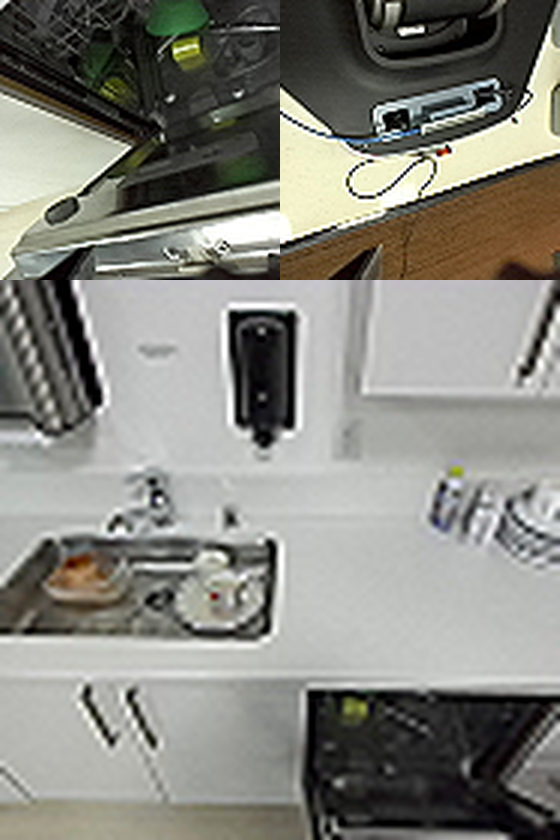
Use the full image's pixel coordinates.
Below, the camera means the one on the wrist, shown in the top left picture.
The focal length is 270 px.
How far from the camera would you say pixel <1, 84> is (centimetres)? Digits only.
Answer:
49.2
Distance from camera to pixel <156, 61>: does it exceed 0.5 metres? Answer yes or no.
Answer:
yes
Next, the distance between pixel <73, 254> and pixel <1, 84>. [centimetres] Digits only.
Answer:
46.6
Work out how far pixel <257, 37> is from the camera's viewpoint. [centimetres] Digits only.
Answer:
76.9
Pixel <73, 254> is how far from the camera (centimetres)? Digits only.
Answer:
11.3
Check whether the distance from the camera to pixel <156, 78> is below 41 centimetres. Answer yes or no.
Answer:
no
